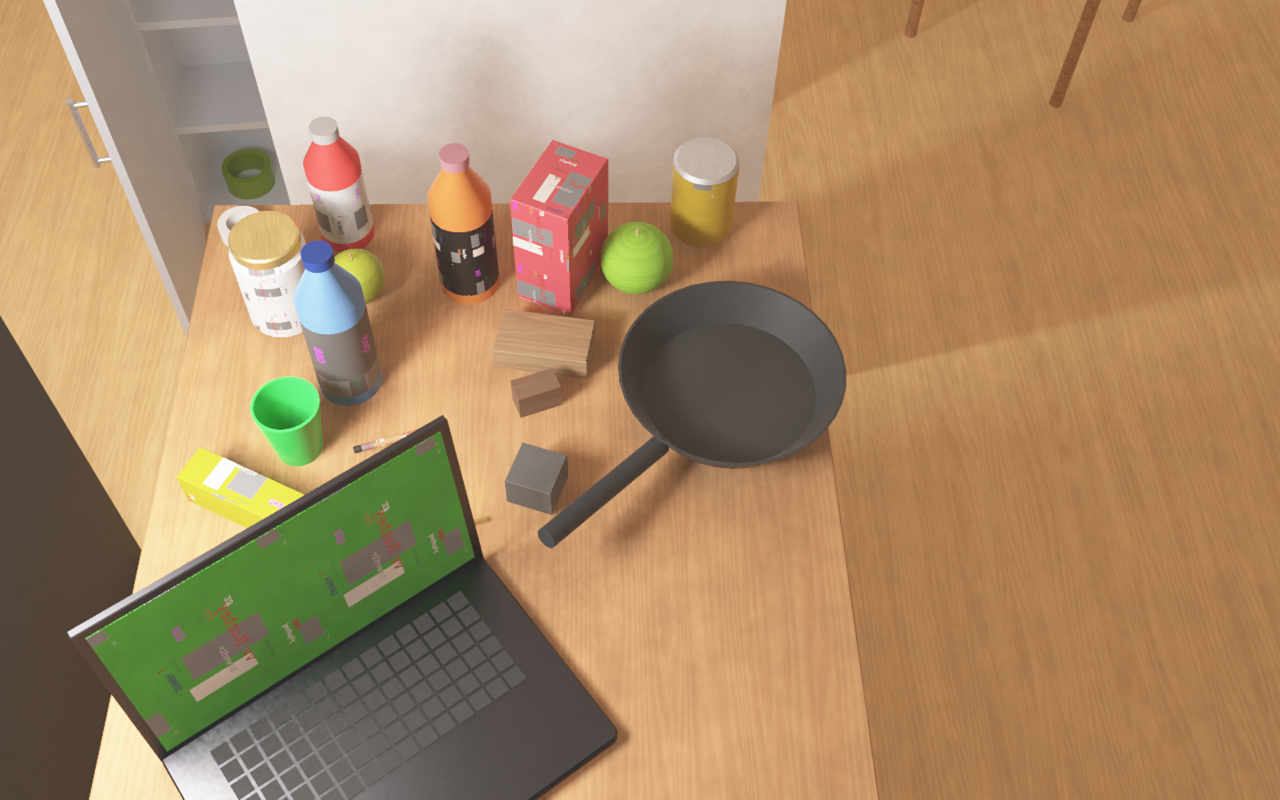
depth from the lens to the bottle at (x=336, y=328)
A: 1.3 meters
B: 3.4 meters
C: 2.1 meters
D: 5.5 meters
A

